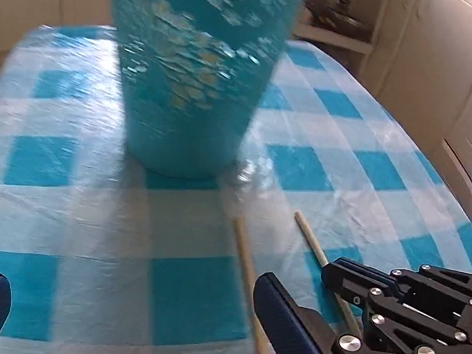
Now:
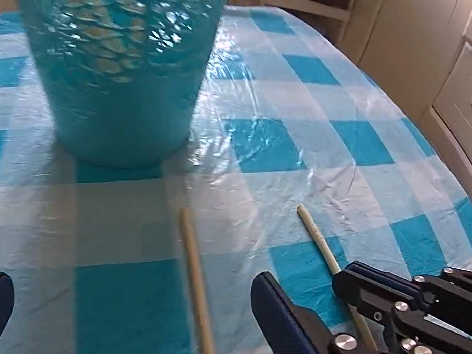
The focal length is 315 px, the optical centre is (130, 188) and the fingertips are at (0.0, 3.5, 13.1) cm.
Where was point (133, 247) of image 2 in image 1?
[196, 245]
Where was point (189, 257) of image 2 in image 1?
[242, 255]
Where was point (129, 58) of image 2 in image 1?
[213, 90]
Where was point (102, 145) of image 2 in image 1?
[170, 158]
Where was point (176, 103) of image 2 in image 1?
[235, 128]
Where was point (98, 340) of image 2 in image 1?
[169, 320]
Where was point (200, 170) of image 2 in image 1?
[249, 186]
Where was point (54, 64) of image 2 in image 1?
[147, 86]
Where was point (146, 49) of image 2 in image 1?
[226, 84]
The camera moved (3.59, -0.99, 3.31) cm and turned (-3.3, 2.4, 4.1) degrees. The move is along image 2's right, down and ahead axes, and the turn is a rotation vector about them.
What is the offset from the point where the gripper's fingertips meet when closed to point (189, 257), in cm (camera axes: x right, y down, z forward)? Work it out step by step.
In image 1: (242, 255)
Lens distortion: too large to triangulate
Depth by eye ≈ 16.5 cm
Right of the camera = (x - centre x) × depth / focal length = (189 - 130) × 16.5 / 315 = 3.1 cm
Down from the camera = (y - centre y) × depth / focal length = (257 - 188) × 16.5 / 315 = 3.6 cm
From the fingertips = (right, down, depth) - fingertips = (3.1, 3.6, 16.5) - (0.0, 3.5, 13.1) = (3.1, 0.1, 3.4) cm
Between the fingers? no
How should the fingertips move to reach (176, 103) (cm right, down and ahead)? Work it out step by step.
In image 1: (235, 128)
Lens distortion: too large to triangulate
Depth by eye ≈ 17.1 cm
Right of the camera ≈ 2.6 cm
Down from the camera ≈ -4.8 cm
From the fingertips = (right, down, depth) - fingertips = (2.6, -4.8, 17.1) - (0.0, 3.5, 13.1) = (2.6, -8.3, 4.0) cm
Between the fingers? no
